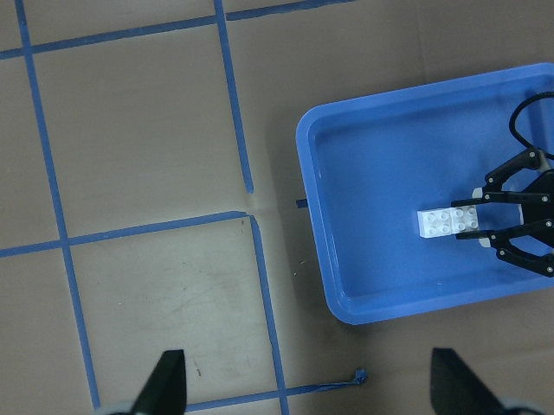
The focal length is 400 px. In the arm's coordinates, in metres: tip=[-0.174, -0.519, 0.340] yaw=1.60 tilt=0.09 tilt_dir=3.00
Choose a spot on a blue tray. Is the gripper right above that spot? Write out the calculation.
Blue tray: pixel (387, 156)
Spot straight below the gripper: (287, 247)
Gap right in the image ≈ 0.127 m
Gap up in the image ≈ 0.113 m
Image right, in the arm's axes = (cos(yaw), sin(yaw)) = (cos(1.60), sin(1.60)) = (-0.029, 1.000)
Image up, in the arm's axes = (-sin(yaw), cos(yaw)) = (-1.000, -0.029)
Move = gap right · image right + gap up · image up = 0.127 · (-0.029, 1.000) + 0.113 · (-1.000, -0.029) = (-0.117, 0.124) m
New position = tip + move = (-0.174, -0.519) + (-0.117, 0.124) = (-0.291, -0.395) m
Distance to move = √((-0.117)² + 0.124²) = 0.170 m
Lined up (within 0.02 m)? 0.170 ≥ 0.02, so no
